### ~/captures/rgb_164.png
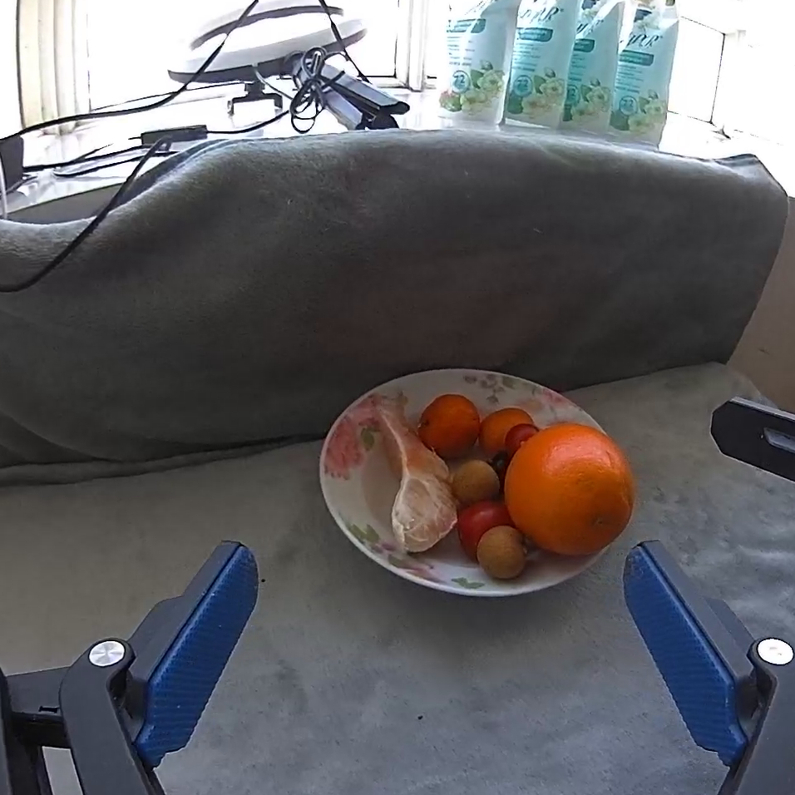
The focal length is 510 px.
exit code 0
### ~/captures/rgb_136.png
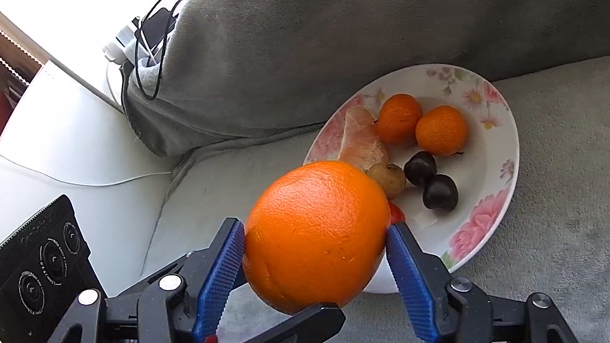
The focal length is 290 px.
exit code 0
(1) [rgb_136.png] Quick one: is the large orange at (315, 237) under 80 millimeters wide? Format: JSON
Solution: {"result": true}
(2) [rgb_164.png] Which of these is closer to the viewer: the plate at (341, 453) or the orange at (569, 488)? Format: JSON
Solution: {"result": "orange"}
